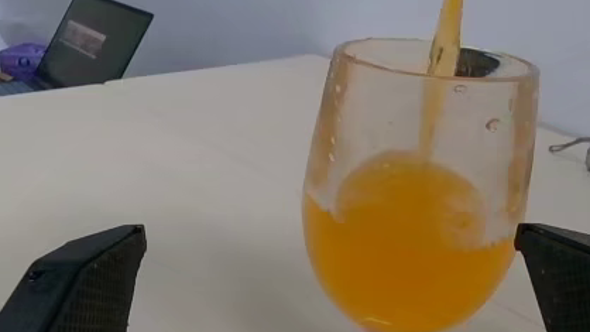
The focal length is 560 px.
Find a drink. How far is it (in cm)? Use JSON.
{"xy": [402, 259], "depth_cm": 16.7}
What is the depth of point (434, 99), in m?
0.15
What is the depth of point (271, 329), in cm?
31.6
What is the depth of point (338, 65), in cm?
16.5
